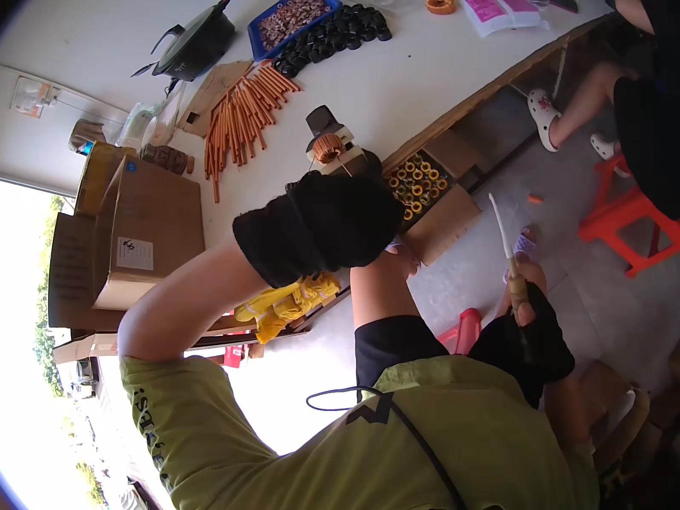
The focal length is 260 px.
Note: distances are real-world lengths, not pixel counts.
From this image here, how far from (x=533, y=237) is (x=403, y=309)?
26.03 inches

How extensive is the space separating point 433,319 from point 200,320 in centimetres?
91.2

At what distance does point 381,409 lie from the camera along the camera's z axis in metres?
0.223

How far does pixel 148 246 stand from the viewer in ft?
1.167

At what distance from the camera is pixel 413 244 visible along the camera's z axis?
87.3 cm

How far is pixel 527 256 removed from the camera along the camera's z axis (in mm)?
755

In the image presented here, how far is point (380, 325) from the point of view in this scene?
0.497 m

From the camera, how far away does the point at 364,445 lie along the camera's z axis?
18.1 centimetres

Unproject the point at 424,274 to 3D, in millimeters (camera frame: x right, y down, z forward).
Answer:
(326, 75, 973)

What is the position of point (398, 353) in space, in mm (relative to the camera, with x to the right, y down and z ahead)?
(104, 176, 434)

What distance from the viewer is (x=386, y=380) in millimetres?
407

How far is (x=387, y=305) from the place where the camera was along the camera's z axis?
1.696 ft

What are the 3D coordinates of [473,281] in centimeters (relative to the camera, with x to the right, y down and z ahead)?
(49.6, 9.9, 87.9)

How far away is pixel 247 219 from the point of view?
18.4 cm

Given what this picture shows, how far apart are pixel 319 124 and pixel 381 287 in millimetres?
347

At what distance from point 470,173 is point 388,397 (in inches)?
34.52
